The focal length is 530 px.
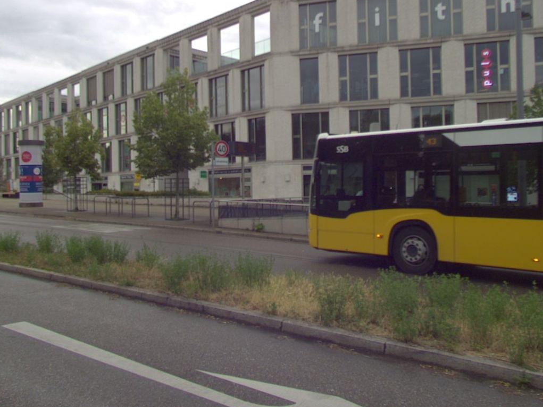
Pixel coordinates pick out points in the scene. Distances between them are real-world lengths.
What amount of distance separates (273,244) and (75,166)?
15.4 metres

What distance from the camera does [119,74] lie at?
5599 cm

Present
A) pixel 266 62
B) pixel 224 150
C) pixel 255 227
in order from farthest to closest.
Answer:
pixel 266 62, pixel 224 150, pixel 255 227

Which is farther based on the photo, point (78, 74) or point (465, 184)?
point (78, 74)

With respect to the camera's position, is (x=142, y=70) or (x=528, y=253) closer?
(x=528, y=253)

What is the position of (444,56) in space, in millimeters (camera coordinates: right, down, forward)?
(11674, -9775, 36381)

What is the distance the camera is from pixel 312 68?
42.0 meters

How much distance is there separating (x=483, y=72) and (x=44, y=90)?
2289 inches

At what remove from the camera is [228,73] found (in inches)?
1689

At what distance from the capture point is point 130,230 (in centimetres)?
1969

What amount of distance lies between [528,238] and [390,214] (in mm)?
2593

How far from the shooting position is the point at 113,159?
57.1 m

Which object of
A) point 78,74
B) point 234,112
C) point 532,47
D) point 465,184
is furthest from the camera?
point 78,74

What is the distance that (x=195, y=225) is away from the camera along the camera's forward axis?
20.8 metres

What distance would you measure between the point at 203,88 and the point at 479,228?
125 feet

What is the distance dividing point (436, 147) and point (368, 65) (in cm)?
2902

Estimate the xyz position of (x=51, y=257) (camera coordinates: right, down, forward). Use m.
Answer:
(-3.93, 0.94, 9.28)

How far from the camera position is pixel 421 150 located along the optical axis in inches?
420

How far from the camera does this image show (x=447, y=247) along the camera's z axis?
10.3m

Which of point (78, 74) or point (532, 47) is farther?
point (78, 74)

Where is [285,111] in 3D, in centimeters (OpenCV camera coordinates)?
(104, -659, 3901)

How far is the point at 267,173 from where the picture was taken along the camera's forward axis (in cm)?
3990

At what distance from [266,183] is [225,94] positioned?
8829mm
